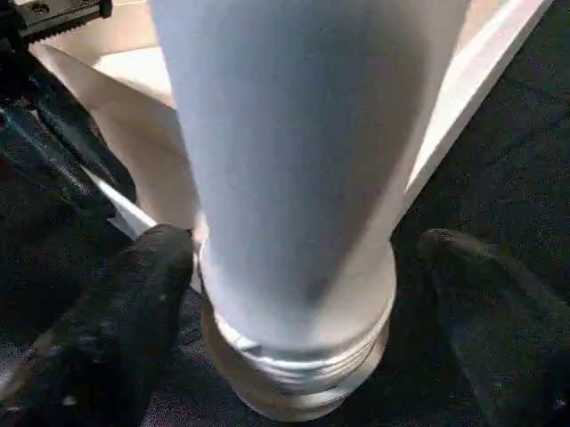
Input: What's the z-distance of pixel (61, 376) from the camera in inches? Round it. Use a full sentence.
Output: Measured from the camera, pixel (61, 376) is 2 inches away.
